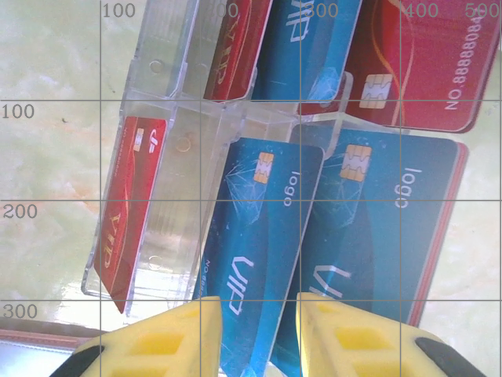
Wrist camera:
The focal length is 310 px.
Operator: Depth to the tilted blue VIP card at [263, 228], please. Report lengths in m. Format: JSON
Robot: {"estimate_m": 0.107}
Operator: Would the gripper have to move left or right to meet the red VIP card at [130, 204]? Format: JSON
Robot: {"estimate": "left"}
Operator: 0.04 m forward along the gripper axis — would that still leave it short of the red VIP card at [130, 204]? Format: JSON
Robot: {"estimate": true}
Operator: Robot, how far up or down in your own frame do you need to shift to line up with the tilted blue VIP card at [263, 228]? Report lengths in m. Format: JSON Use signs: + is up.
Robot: {"up_m": 0.015}
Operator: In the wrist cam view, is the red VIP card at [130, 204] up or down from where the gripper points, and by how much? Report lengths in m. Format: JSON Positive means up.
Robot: {"up_m": 0.006}
